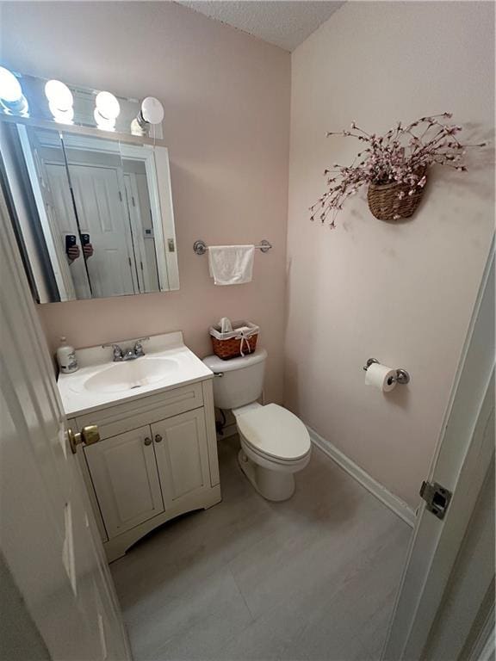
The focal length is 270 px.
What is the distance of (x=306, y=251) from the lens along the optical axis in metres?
1.73

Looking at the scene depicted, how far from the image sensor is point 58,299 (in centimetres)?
127

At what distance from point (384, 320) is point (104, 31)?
178 cm

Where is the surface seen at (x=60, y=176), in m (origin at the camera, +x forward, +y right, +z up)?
(1.19, -0.81, 0.67)

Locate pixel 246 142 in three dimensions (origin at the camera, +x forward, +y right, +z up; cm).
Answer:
(156, -1, 108)

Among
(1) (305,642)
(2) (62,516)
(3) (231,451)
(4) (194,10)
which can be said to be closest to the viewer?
(2) (62,516)

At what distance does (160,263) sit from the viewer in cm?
147

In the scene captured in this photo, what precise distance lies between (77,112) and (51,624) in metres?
1.61

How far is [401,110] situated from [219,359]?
147 centimetres

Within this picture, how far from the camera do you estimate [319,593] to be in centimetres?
116

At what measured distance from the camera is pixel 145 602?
3.76 feet

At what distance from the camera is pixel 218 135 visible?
148cm

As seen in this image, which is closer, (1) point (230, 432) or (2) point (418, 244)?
(2) point (418, 244)

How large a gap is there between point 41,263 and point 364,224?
152cm

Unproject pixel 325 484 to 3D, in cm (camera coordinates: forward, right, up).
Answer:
(168, 48, -95)

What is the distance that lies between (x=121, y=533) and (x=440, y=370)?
1.62 m

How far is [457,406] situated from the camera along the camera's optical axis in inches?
20.2

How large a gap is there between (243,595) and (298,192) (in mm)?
2082

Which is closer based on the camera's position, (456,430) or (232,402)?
(456,430)

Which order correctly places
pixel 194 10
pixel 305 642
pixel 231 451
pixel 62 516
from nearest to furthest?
1. pixel 62 516
2. pixel 305 642
3. pixel 194 10
4. pixel 231 451

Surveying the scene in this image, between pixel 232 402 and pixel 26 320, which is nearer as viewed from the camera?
pixel 26 320

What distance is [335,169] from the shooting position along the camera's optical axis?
4.72 feet

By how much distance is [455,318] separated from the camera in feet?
3.63
